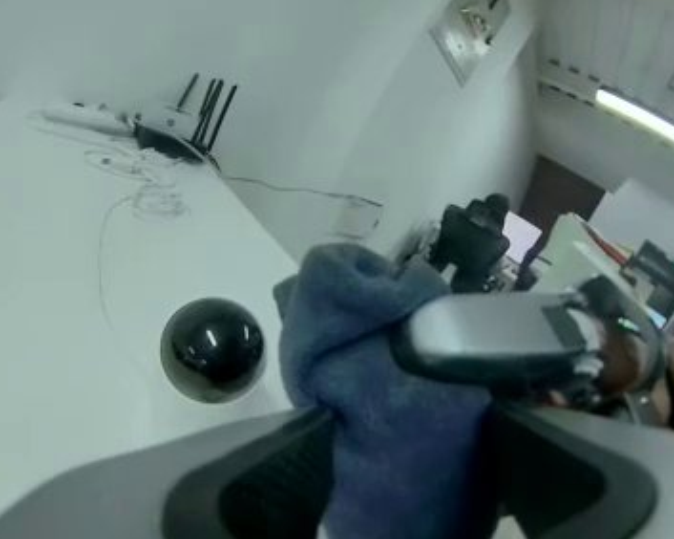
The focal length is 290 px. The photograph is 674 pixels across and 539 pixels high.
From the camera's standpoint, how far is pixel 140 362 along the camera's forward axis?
23.6cm

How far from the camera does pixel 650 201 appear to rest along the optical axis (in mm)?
2031

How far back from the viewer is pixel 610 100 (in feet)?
4.579

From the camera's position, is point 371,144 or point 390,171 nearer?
point 371,144

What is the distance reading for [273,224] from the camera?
117.1 cm

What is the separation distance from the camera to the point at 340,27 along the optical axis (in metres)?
0.945

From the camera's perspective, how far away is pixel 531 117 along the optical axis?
101.67 inches

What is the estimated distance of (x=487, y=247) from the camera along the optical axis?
1.630 m

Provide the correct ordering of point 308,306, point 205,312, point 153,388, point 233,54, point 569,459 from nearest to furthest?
point 569,459, point 308,306, point 205,312, point 153,388, point 233,54

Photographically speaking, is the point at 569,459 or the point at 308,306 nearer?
the point at 569,459

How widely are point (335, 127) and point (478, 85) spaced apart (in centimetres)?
95.1

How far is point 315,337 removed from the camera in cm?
9.0

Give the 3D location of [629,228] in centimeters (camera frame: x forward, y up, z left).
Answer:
(221.9, 48.1, -328.5)

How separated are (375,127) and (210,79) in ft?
2.162

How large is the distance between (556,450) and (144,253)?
0.443 m

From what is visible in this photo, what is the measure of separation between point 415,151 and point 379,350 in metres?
1.542

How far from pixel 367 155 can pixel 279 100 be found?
0.439 meters

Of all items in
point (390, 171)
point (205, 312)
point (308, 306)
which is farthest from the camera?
point (390, 171)

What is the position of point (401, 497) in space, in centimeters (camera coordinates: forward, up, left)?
(7.1, -6.8, -1.6)

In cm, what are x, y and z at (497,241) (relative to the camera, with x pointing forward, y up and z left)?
(159.3, 17.5, -98.7)

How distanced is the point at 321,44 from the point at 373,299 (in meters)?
1.236

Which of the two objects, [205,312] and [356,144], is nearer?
[205,312]

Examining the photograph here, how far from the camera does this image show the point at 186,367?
15.9cm
